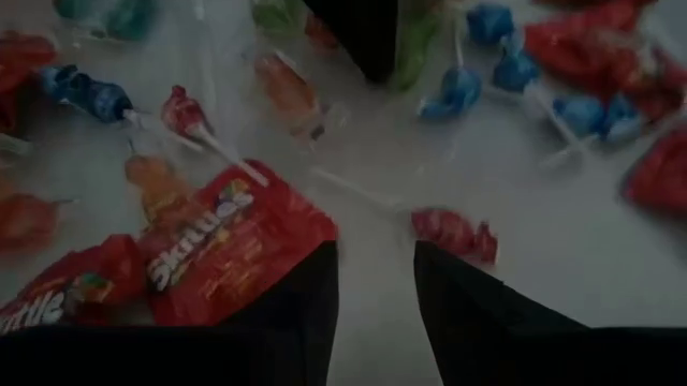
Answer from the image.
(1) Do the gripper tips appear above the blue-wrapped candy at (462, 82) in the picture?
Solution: no
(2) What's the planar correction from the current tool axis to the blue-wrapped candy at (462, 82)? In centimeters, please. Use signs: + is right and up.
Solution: [5.1, 4.7]
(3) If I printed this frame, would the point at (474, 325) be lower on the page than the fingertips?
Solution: yes
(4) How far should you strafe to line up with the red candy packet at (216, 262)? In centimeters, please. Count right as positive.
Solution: -6.6
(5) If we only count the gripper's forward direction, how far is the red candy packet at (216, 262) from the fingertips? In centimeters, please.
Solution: 3.2
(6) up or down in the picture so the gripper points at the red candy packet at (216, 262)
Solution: down
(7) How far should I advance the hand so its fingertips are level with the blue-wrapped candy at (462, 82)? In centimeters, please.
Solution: 9.8
